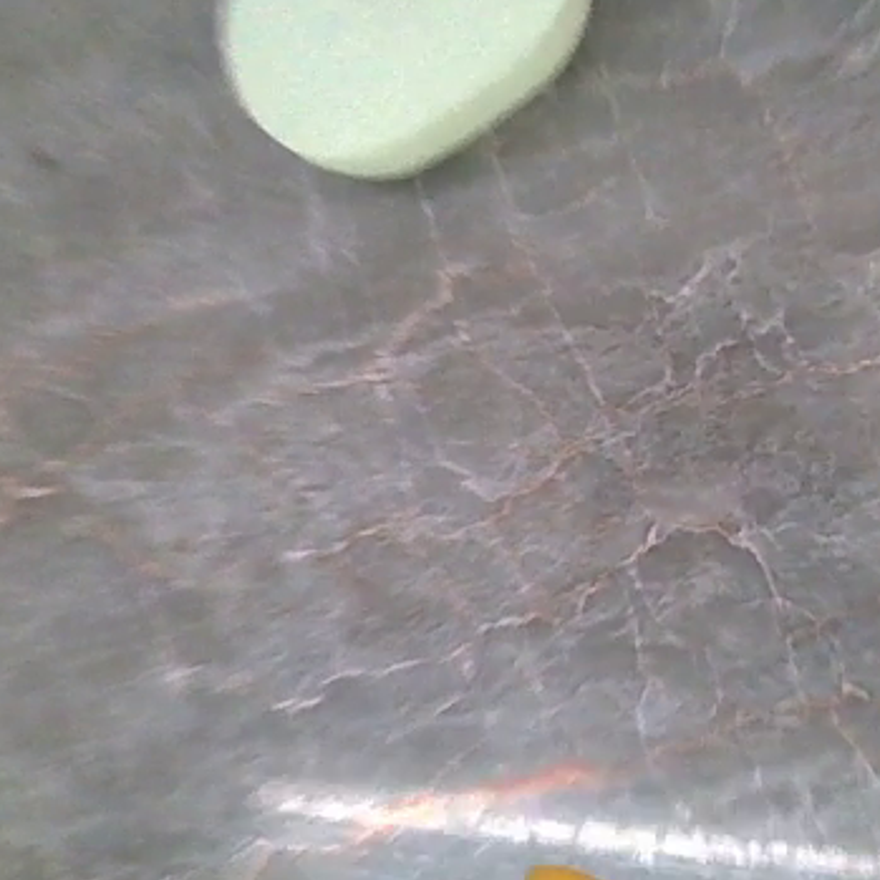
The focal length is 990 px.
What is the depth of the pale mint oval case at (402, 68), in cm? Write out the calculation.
Physical size ≈ 5.3 cm
Edges: (225, 68), (561, 68)
Size in the image = 561 − 225 = 336 px
Depth = focal length × physical size ÷ size in the image = 990 × 5.3 ÷ 336 = 15.6 cm
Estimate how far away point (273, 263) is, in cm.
18.5
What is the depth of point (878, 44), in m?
0.155
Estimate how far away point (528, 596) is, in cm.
18.6
